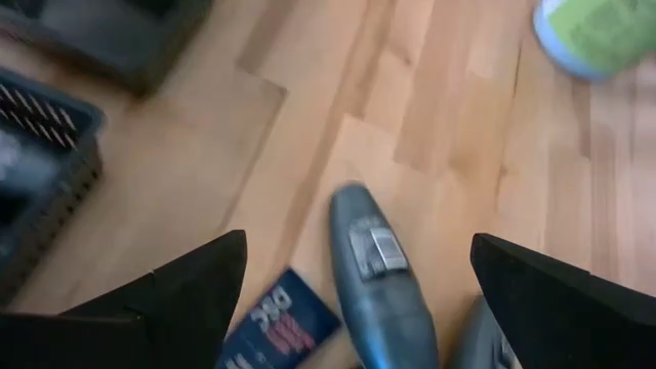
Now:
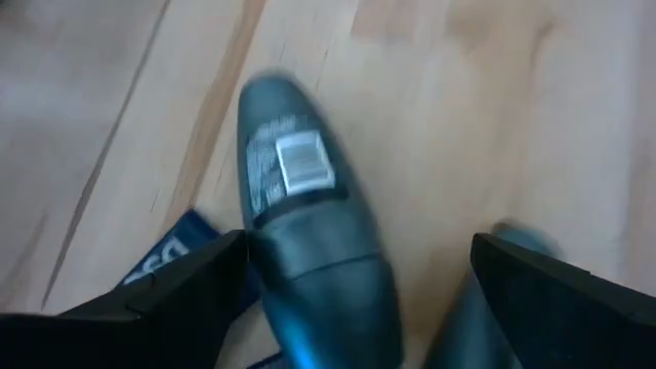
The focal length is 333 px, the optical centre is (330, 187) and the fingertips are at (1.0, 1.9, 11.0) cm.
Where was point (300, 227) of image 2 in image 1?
[390, 289]
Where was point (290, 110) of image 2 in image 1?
[372, 211]
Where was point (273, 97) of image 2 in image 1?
[361, 200]
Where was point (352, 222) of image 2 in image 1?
[415, 288]
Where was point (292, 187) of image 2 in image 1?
[388, 263]
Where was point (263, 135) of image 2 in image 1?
[361, 226]
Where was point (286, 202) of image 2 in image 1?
[386, 272]
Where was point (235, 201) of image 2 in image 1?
[318, 264]
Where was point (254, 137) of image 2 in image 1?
[355, 226]
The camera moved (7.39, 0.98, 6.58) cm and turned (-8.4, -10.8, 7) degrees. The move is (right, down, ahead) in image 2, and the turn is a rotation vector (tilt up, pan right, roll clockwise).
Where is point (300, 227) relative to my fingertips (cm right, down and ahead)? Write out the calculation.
Match in image 1: (390, 289)
Lens distortion: small
Without the rotation = (390, 289) rotated by (8.4, 10.8, -7) degrees = (464, 230)
Disparity in x = 464 − 300 = 164 px
Pixels from centre = 464 − 330 = 134 px
Depth = (focal length × move right − pixels from centre × move ahead) ÷ disparity = (333 × 7.39 − 134 × 6.58) ÷ 164 = (2460.87 − 881.72) ÷ 164 = 1579.15 ÷ 164 = 9.6 cm
Right of the camera = (x − centre x) × depth ÷ focal length = (300 − 330) × 9.6 ÷ 333 = -0.9 cm
Down from the camera = (y − centre y) × depth ÷ focal length = (227 − 187) × 9.6 ÷ 333 = 1.2 cm
Offset = (right, down, depth) − fingertips = (-0.9, 1.2, 9.6) − (1.0, 1.9, 11.0) = (-1.9, -0.7, -1.4) cm
If I closed now, would that point be between the fingertips? maybe
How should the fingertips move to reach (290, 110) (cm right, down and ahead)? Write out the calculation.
Match in image 1: (372, 211)
Lens distortion: small
Without the rotation = (372, 211) rotated by (8.4, 10.8, -7) degrees = (438, 153)
Disparity in x = 438 − 290 = 148 px
Pixels from centre = 438 − 330 = 108 px
Depth = (focal length × move right − pixels from centre × move ahead) ÷ disparity = (333 × 7.39 − 108 × 6.58) ÷ 148 = (2460.87 − 710.64) ÷ 148 = 1750.23 ÷ 148 = 11.8 cm
Right of the camera = (x − centre x) × depth ÷ focal length = (290 − 330) × 11.8 ÷ 333 = -1.4 cm
Down from the camera = (y − centre y) × depth ÷ focal length = (110 − 187) × 11.8 ÷ 333 = -2.7 cm
Offset = (right, down, depth) − fingertips = (-1.4, -2.7, 11.8) − (1.0, 1.9, 11.0) = (-2.4, -4.6, 0.8) cm
If I closed now, would that point be between the fingertips? no
